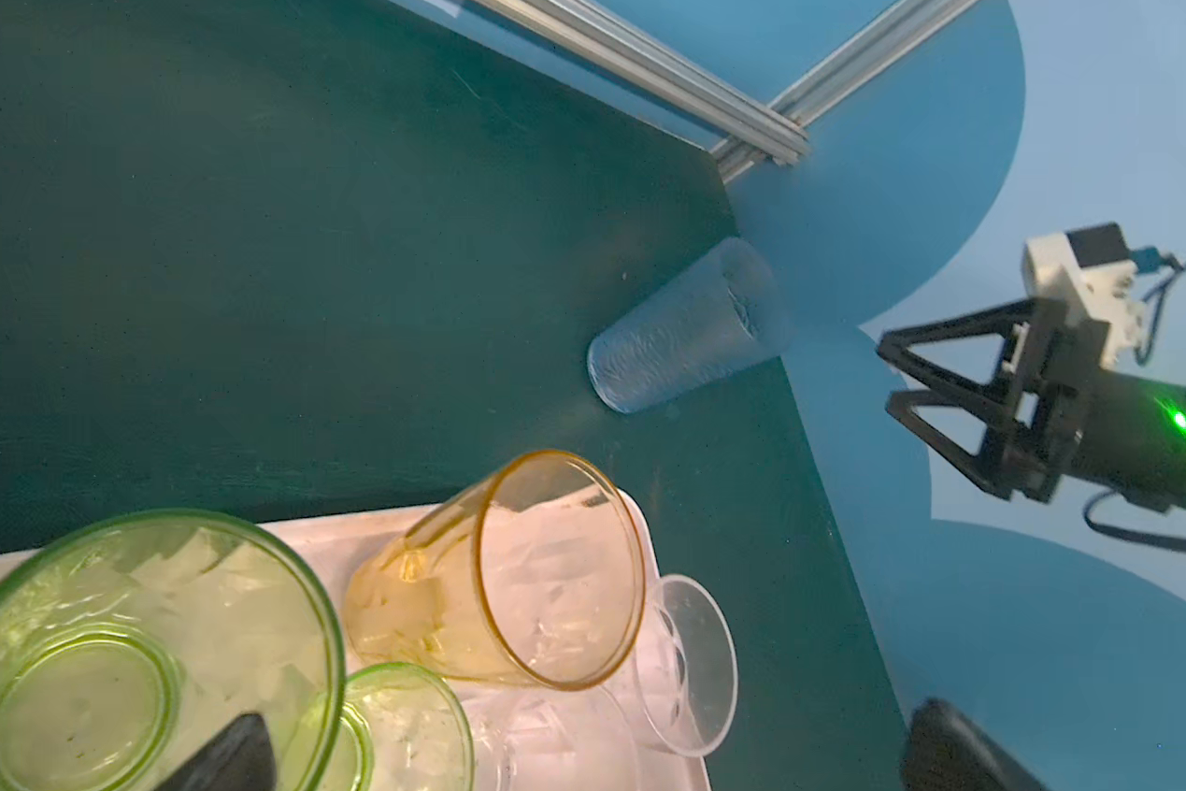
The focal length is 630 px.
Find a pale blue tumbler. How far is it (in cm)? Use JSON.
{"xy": [708, 326], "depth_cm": 40.6}
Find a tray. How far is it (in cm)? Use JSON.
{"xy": [335, 540], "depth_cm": 30.8}
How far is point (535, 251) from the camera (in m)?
0.484
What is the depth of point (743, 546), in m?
0.545
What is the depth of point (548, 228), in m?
0.504
